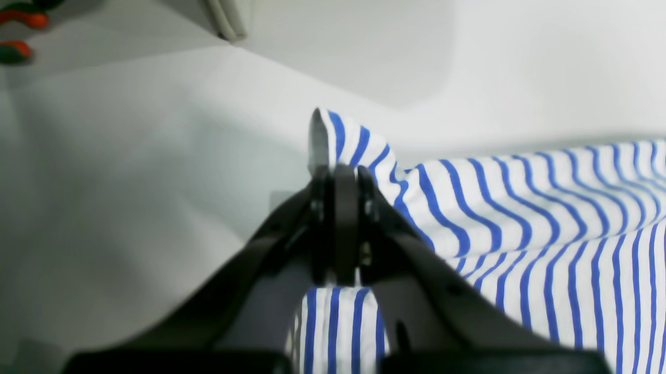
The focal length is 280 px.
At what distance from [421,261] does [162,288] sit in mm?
211

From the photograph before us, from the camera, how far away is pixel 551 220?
192 mm

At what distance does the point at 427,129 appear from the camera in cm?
22.2

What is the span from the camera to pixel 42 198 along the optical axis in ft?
0.733

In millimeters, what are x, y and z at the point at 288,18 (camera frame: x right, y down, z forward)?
(-44, -150, 246)

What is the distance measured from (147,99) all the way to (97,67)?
6.0 centimetres

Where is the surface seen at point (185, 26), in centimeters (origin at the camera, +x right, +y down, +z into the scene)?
(-13.7, -14.7, 25.1)

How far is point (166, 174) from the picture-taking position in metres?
0.226

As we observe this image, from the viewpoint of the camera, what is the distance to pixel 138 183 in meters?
0.225

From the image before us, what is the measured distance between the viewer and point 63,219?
0.725 ft

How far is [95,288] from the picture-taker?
8.31 inches

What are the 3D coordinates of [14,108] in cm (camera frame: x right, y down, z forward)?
(-28.0, -7.1, 23.7)

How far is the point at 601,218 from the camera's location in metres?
0.193

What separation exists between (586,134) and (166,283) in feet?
1.122

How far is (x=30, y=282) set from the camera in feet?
0.699

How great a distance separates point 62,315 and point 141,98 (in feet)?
0.590

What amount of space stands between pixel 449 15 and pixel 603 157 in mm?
166

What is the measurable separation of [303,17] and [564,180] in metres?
0.247
